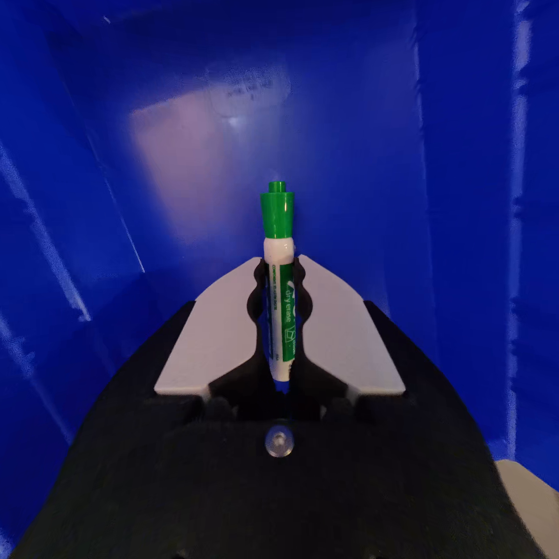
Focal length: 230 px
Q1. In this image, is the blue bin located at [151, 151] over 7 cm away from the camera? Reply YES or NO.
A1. YES

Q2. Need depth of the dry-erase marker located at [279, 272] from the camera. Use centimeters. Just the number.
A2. 12.9

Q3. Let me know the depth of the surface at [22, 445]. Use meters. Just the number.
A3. 0.072

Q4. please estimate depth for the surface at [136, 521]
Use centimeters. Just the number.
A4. 3.9

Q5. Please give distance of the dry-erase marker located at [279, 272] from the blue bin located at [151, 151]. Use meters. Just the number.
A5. 0.099

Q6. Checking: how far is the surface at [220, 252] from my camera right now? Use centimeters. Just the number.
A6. 15.0

